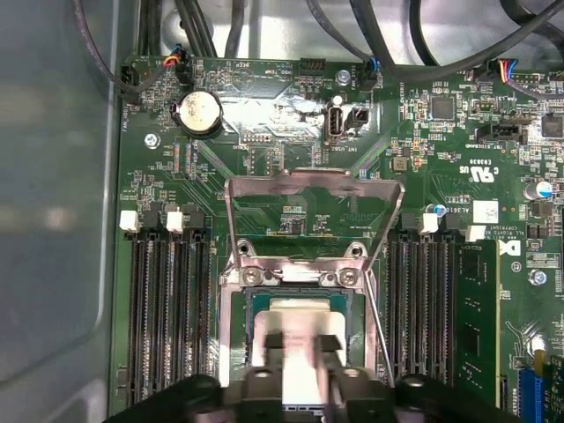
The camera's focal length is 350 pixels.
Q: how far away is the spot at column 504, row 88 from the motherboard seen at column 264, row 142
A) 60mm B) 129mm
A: B) 129mm
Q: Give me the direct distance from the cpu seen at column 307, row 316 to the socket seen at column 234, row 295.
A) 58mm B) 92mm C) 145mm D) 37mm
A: D) 37mm
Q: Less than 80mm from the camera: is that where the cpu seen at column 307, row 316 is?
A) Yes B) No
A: B) No
